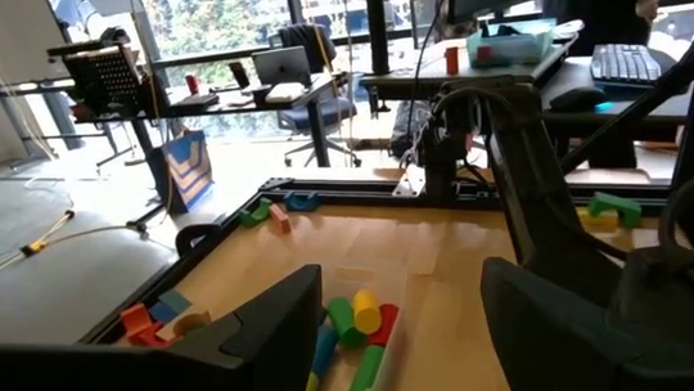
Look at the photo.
The surface at (73, 237) has a depth from the camera of 2.97 m.
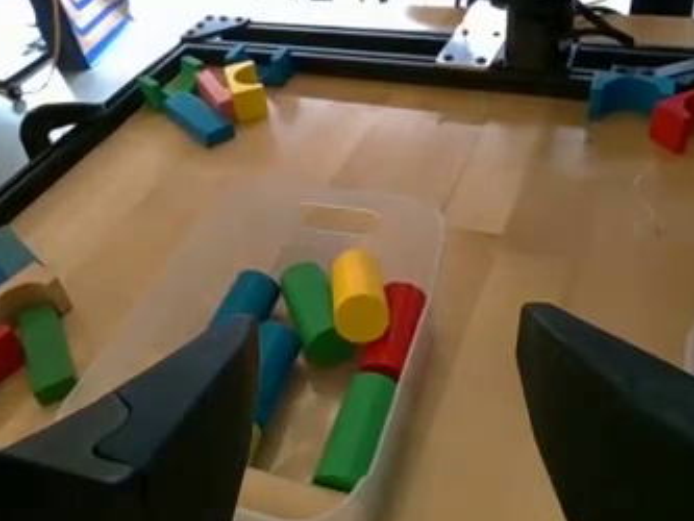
The surface at (88, 67) has a depth from the camera of 2.86 m.
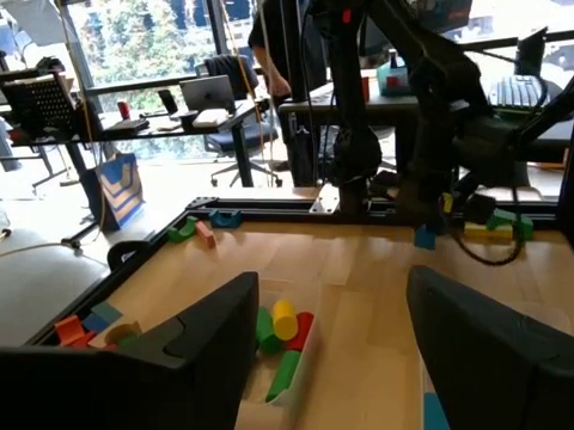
The surface at (477, 80) has a depth from the camera of 0.49 m.
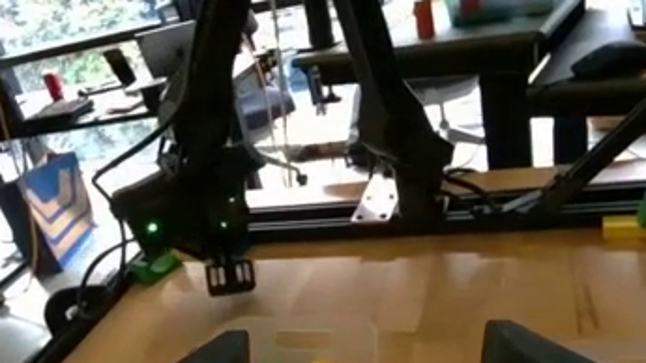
The surface at (573, 223) has a depth from the camera of 0.69 m.
